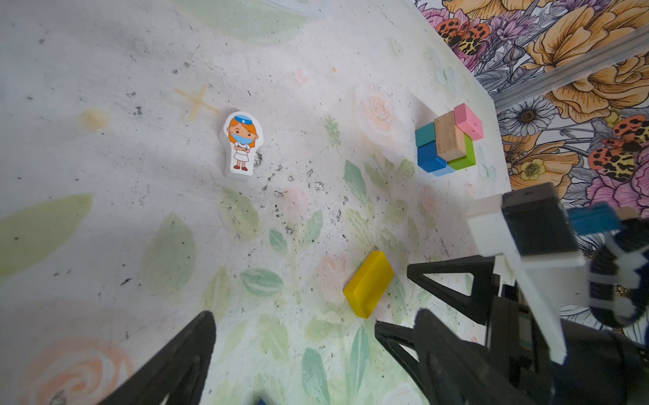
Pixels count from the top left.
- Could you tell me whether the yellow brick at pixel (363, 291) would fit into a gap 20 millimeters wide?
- No
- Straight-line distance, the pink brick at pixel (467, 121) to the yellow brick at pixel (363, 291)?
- Approx. 268 millimeters
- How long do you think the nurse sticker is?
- Approx. 53 millimeters
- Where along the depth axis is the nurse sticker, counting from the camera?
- Approx. 180 millimeters
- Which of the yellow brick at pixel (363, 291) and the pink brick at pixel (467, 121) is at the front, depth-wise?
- The yellow brick
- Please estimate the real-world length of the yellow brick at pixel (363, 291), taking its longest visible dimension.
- Approx. 62 millimeters
